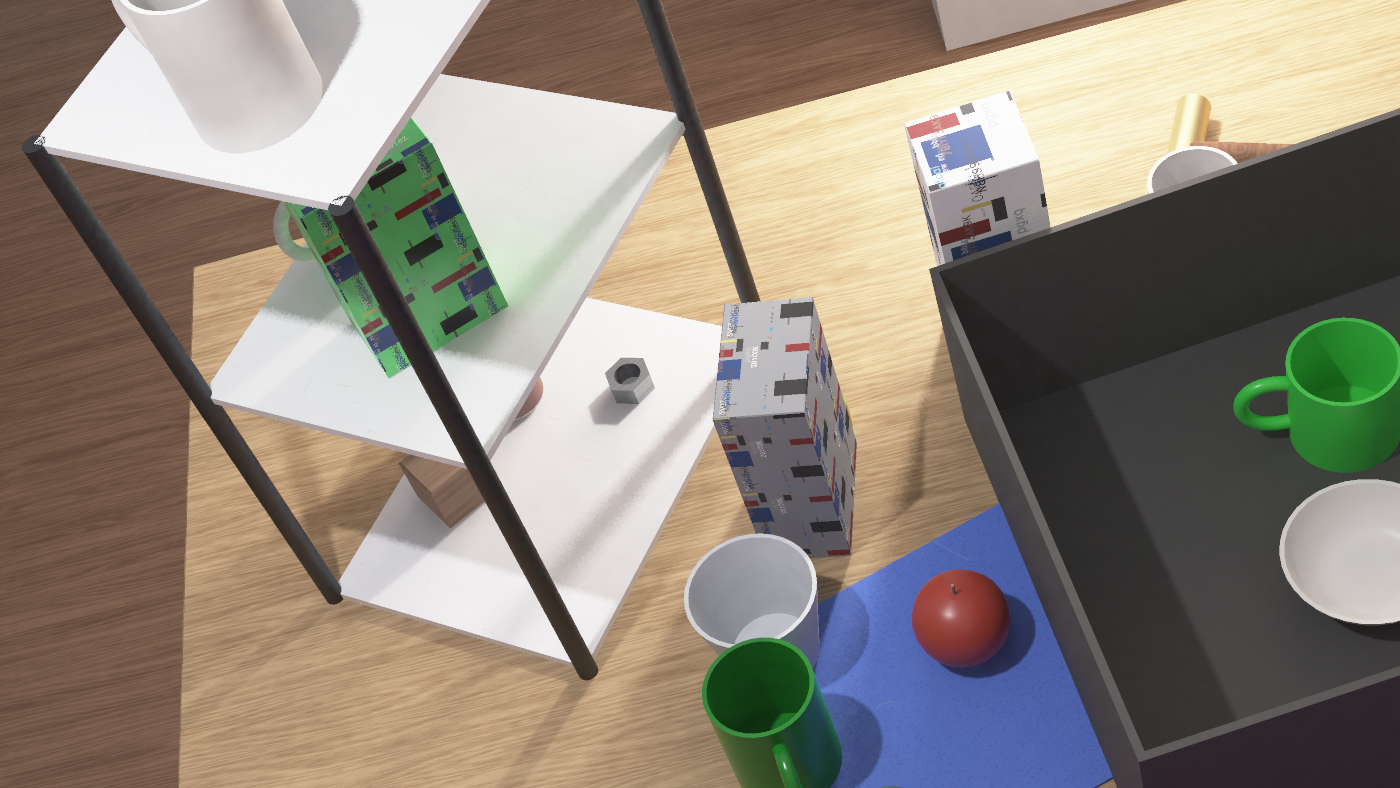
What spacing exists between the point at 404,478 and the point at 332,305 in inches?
9.72

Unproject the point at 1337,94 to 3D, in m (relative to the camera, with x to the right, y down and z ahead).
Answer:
(0.500, -0.235, 1.725)

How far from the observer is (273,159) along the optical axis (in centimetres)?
122.2

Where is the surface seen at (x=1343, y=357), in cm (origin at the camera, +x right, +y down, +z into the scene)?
(44.6, -2.5, 152.2)

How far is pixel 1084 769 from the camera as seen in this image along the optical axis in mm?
1417

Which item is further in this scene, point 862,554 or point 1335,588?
point 862,554

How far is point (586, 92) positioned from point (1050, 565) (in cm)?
197.3

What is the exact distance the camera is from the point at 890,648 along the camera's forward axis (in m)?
1.507

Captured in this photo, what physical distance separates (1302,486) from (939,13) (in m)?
1.624

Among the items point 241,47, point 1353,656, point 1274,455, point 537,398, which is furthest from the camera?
point 537,398

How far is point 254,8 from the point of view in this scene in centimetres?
117.5

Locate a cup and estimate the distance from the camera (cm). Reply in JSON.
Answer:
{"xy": [755, 594], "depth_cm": 152.9}

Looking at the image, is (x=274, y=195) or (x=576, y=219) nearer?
(x=274, y=195)

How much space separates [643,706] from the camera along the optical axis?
1528mm

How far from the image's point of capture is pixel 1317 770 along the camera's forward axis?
128.1 cm

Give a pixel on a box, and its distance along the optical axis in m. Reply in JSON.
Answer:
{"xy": [786, 425], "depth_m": 1.449}

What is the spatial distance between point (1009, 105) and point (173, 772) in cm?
154.3

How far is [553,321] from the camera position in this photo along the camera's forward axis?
56.32 inches

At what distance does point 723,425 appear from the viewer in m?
1.455
